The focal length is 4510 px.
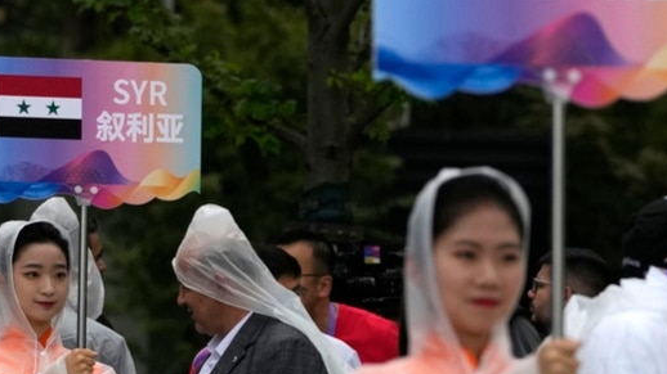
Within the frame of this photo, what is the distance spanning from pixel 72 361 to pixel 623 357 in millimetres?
3994

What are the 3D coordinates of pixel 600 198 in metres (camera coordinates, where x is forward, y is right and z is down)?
(52.56, 3.11, 0.13)

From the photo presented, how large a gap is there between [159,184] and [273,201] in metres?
29.1

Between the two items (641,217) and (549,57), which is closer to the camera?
(549,57)

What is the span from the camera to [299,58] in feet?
153

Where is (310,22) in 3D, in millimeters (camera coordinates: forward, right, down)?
(26305, -131, -960)

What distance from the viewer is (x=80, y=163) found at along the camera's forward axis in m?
16.4

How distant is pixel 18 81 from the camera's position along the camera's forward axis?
53.9ft

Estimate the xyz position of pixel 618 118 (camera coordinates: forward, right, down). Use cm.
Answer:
(5362, 339, -81)

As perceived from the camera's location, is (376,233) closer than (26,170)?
No

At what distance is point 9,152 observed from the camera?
16.4 meters

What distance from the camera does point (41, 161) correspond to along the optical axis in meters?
16.4

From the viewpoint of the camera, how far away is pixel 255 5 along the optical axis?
48211 mm

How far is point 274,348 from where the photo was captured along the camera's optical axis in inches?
593

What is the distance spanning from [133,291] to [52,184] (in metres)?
31.8

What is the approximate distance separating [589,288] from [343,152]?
839 cm

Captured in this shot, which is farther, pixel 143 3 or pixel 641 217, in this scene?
pixel 143 3

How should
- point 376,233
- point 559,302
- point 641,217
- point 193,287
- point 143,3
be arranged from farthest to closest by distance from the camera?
point 376,233, point 143,3, point 193,287, point 641,217, point 559,302

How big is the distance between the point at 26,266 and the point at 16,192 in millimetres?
496

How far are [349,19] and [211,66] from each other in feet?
2.88

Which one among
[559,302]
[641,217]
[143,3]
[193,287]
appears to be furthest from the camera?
[143,3]

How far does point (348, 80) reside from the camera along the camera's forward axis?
2550 cm

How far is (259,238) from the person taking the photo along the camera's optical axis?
1791 inches
